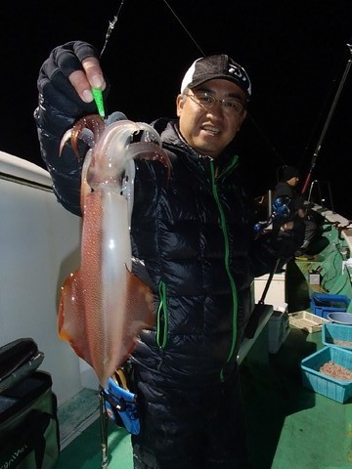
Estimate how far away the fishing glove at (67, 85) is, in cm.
55.0
